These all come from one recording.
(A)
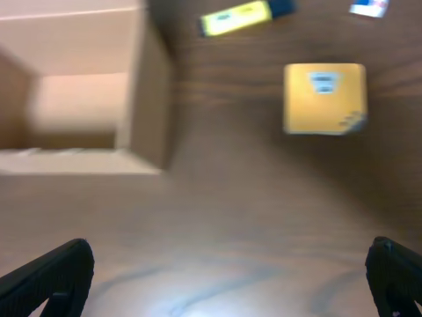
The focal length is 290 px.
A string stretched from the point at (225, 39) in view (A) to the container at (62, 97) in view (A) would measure 21.6 centimeters.
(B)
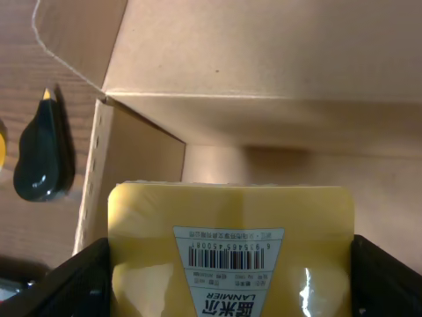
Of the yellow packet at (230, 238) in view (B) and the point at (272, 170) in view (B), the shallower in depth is the yellow packet at (230, 238) in view (B).
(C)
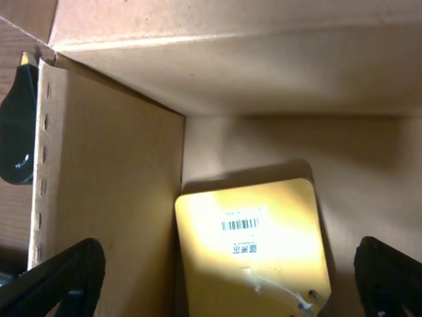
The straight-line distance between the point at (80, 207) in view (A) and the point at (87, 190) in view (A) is 2.0 centimeters.
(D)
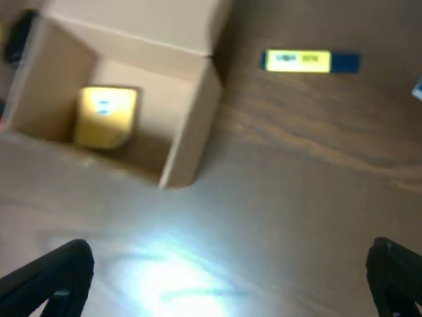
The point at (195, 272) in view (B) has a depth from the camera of 7.8 centimeters.
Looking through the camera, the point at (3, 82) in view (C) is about 23.7 centimeters away.
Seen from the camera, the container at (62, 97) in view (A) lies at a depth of 36.5 centimeters.
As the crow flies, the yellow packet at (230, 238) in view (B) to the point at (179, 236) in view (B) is 1.4 centimeters.
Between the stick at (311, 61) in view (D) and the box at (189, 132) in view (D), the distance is 17.5 centimeters.
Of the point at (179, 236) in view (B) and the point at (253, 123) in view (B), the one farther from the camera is the point at (253, 123) in view (B).
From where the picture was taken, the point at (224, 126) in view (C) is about 17.5 centimeters away.
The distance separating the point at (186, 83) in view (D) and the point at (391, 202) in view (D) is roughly 29.2 centimeters.
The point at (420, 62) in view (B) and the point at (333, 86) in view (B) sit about 3.1 centimeters from each other.
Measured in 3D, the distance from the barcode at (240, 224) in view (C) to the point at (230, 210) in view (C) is 0.9 centimeters.
